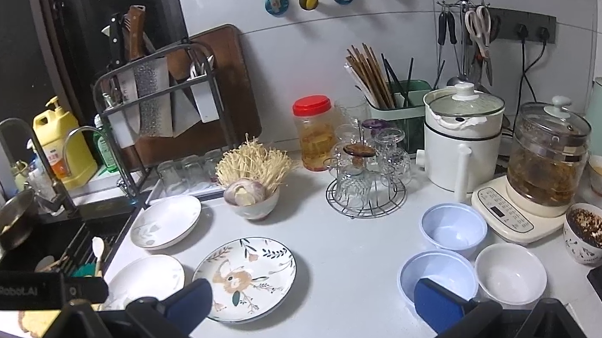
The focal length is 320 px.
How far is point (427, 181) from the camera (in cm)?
67.6
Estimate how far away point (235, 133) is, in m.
0.71
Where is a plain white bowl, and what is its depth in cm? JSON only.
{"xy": [512, 277], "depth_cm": 42.7}
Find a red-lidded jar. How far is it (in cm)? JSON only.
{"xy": [314, 114], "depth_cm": 71.3}
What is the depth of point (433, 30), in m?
0.67
